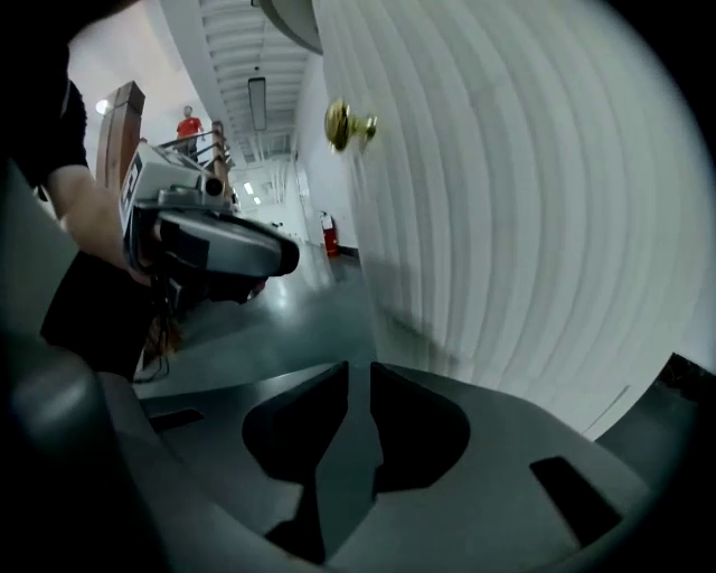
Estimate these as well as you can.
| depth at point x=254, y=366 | 43 centimetres |
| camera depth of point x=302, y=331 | 58 centimetres |
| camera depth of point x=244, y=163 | 321 centimetres |
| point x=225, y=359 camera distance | 46 centimetres |
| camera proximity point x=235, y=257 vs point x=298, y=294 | point x=235, y=257 |
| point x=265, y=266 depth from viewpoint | 9 centimetres |
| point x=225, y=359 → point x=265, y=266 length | 60 centimetres |
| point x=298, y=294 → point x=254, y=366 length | 52 centimetres |
